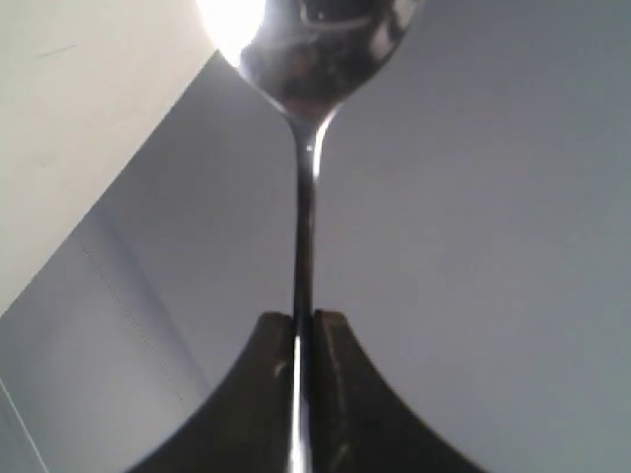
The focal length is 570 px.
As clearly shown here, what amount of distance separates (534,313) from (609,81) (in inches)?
9.82

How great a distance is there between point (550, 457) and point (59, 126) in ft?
1.983

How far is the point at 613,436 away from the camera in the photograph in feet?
2.029

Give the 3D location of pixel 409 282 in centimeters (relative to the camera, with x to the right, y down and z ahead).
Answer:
(11.2, 5.5, 69.2)

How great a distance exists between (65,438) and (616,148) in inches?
39.74

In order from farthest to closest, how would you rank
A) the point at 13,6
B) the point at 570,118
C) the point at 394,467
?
the point at 570,118
the point at 13,6
the point at 394,467

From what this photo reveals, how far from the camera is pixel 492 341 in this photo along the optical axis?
2.166 feet

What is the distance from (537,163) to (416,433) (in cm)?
56.3

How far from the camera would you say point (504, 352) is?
25.84 inches

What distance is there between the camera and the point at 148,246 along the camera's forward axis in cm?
85.2

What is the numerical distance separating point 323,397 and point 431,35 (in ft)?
1.921

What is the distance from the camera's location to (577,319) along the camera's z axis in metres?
0.607

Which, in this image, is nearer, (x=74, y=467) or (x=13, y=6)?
(x=13, y=6)

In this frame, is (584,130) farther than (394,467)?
Yes

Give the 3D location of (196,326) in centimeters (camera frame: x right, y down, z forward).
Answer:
(-17.4, 13.1, 84.0)

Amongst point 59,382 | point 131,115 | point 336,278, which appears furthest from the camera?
point 59,382

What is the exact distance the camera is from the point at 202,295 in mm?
821

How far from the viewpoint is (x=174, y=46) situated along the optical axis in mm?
382

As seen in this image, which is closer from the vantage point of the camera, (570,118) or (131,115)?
(131,115)

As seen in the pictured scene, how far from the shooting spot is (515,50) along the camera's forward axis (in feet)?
1.865

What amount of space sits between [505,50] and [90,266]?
70.0 cm

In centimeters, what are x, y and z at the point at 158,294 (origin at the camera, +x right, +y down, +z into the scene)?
(-23.7, 8.7, 86.4)

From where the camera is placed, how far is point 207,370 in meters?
0.849
